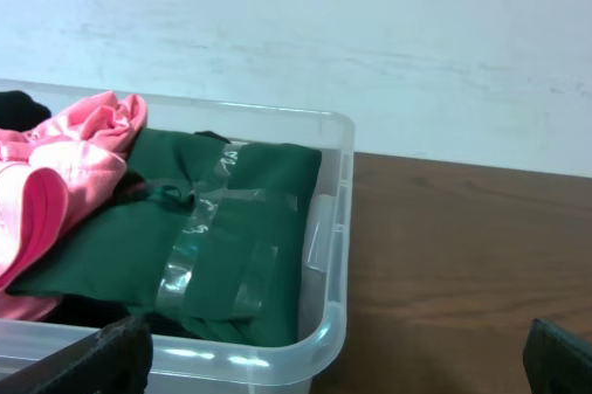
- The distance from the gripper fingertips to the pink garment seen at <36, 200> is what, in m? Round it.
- About 0.15 m
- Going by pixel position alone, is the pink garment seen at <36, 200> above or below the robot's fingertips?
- Above
